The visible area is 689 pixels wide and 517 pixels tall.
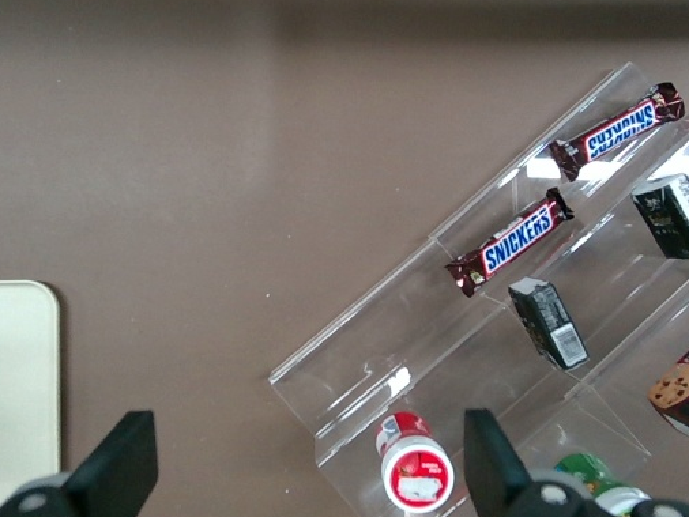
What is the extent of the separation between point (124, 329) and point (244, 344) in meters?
0.132

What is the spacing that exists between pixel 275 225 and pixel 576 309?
34.4 cm

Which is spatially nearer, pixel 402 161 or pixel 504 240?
pixel 504 240

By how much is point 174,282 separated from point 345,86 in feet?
0.946

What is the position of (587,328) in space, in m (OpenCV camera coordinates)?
(0.265, 0.076, 0.595)

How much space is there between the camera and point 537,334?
0.474 m

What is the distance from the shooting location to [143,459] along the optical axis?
0.135m

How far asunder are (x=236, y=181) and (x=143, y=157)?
10.5cm

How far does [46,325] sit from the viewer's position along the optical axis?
59.2 cm

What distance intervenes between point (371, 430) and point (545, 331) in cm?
20.3

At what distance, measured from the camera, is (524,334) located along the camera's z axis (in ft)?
1.954

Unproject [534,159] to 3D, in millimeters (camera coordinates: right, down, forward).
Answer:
(211, -110, 595)

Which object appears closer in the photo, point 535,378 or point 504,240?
point 504,240

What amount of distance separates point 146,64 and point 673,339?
0.609 meters

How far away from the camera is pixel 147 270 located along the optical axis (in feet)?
1.958

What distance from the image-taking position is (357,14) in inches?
23.43

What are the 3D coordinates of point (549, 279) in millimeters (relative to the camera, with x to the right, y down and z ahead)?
(225, 23, 595)

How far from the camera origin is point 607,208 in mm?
572

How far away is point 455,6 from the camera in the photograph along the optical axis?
1.976 ft

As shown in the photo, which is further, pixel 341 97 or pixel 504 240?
pixel 341 97

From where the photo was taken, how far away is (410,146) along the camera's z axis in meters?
0.602
